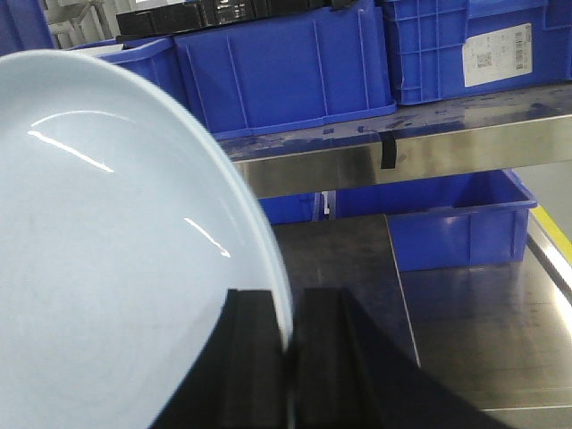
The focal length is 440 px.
farther of pixel <498, 264> and pixel <332, 301>: pixel <498, 264>
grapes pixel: grapes not found
distance camera to the plate seen at <108, 251> (cm): 15.0
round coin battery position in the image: not in the image
